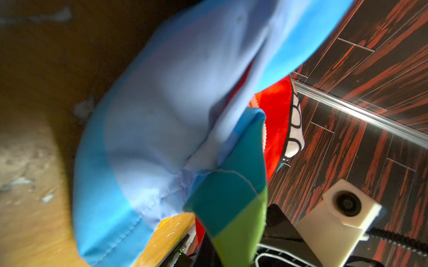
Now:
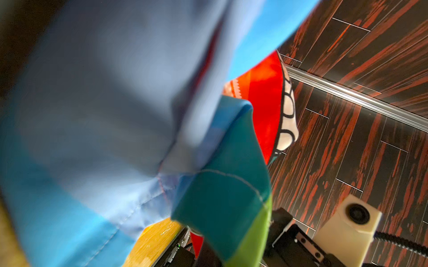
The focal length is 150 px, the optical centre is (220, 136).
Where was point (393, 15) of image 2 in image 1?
[396, 37]
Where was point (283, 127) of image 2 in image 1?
[290, 136]
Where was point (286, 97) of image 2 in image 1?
[294, 109]
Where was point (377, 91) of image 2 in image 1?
[382, 108]
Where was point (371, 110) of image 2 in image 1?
[377, 126]
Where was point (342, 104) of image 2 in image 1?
[348, 120]
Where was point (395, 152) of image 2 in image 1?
[402, 170]
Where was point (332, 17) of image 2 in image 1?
[337, 37]
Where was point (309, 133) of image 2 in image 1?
[314, 146]
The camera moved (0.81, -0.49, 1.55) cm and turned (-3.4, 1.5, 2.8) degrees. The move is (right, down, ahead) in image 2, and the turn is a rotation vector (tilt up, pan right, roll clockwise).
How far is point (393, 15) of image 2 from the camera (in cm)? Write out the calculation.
Match in image 1: (396, 37)
Lens distortion: small, but non-square pixels can throw off triangulation
Estimated depth ≈ 37.4 cm
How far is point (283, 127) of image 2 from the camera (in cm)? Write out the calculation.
Match in image 1: (290, 136)
Lens distortion: small
With the camera's turn undone = (290, 136) rotated by (3.4, -1.5, -2.8) degrees = (285, 124)
Disparity in y = 124 - 127 = -3 px, too small to triangulate
Estimated depth ≈ 15.3 cm
